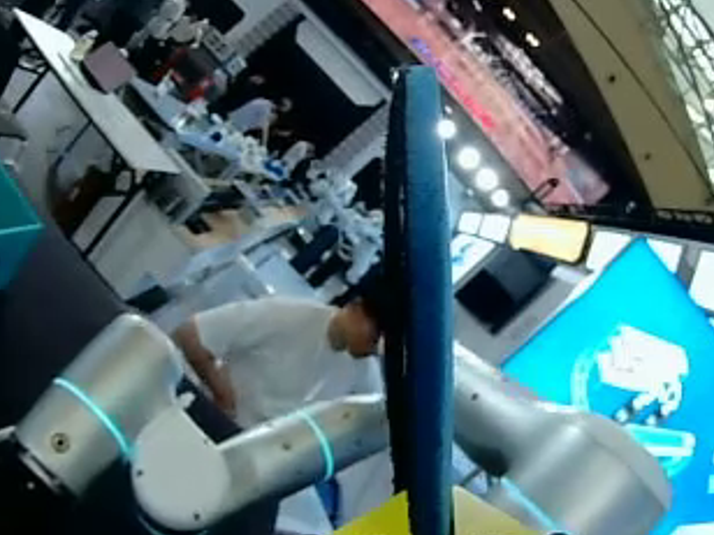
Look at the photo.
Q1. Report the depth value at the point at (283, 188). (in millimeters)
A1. Approximately 5171 mm.

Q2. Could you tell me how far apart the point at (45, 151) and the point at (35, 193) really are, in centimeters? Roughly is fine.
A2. approx 59 cm

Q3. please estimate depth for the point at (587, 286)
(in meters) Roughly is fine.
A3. The point at (587, 286) sits about 1.26 m away.

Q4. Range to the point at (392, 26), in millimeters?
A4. 6061 mm from the camera.

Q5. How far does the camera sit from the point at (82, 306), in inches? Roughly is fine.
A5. Roughly 34 in from the viewpoint.

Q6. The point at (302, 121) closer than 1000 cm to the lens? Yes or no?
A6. Yes.

